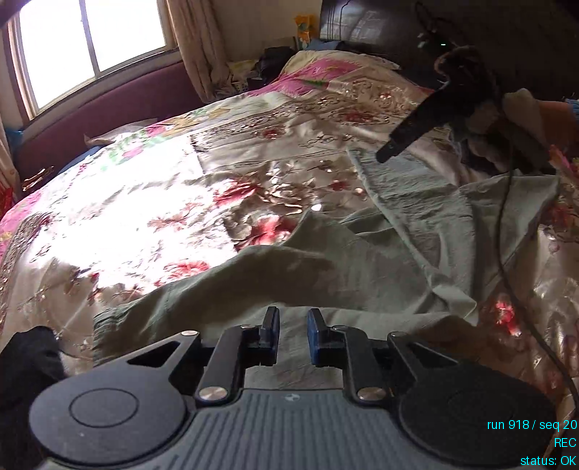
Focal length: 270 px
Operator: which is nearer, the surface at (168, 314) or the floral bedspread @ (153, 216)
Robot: The surface at (168, 314).
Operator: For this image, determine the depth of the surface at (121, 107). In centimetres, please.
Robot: ~152 centimetres.
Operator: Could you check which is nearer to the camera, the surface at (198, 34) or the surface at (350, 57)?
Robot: The surface at (350, 57).
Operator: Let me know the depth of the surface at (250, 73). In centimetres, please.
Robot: ~170 centimetres.
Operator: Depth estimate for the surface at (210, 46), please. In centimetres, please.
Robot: ~161 centimetres.
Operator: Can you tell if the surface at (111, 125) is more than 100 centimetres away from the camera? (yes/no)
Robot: Yes.
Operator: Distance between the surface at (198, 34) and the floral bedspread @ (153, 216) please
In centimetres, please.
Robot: ~201 centimetres.
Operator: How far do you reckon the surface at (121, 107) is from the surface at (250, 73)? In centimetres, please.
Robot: ~103 centimetres.
